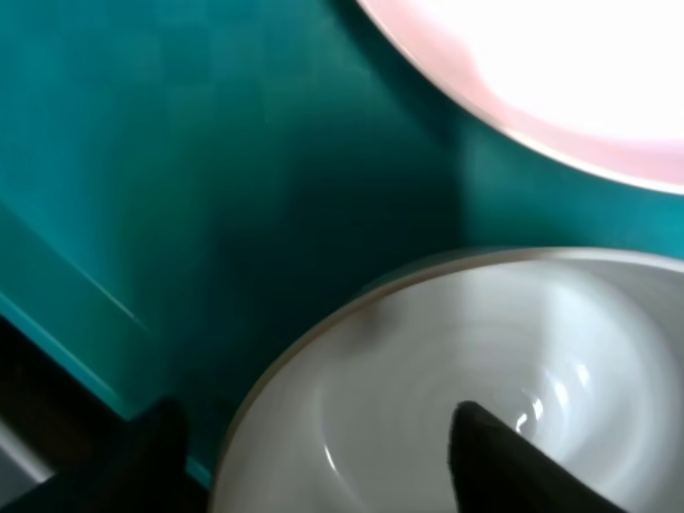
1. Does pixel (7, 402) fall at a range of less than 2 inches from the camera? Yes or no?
no
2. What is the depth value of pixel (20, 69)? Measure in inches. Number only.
4.4
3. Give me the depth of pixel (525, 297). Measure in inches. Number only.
4.6
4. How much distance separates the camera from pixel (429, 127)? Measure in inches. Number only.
4.3
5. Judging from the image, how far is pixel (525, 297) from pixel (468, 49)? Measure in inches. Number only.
2.3
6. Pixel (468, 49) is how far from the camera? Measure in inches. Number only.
3.9
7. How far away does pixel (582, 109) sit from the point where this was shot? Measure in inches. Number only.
4.0
